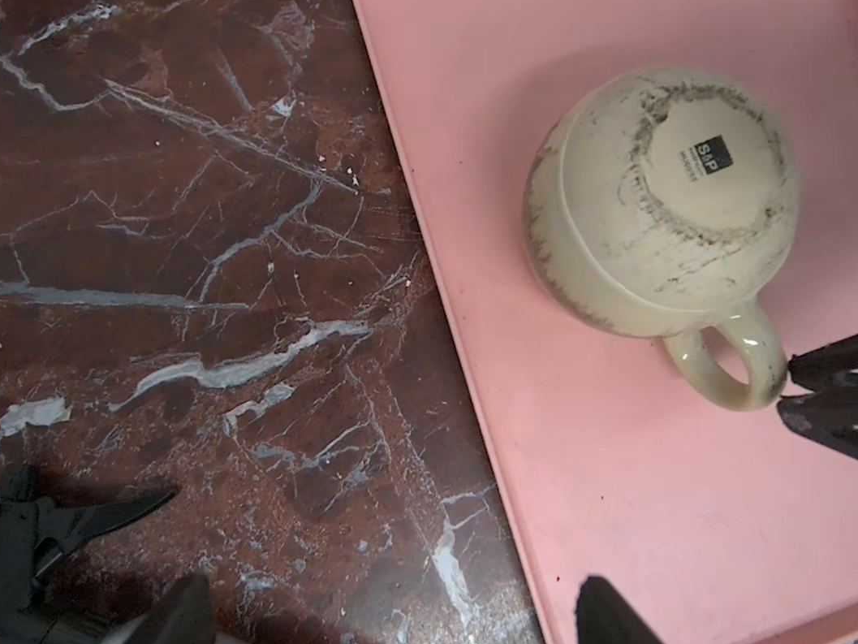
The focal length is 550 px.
Of left or right, which half of the picture lacks the handle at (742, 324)? Answer in JSON. Answer: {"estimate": "left"}
Panning which way, left or right, would carry the handle out of view before it ever reaches the centre? Answer in JSON. Answer: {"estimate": "left"}
If the gripper must move toward the beige speckled mug, should it shift left or right in this view? Answer in JSON. Answer: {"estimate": "right"}
If a scanner read this picture from top to bottom, which of the beige speckled mug or the handle would get scanned first? Answer in JSON. Answer: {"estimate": "the beige speckled mug"}
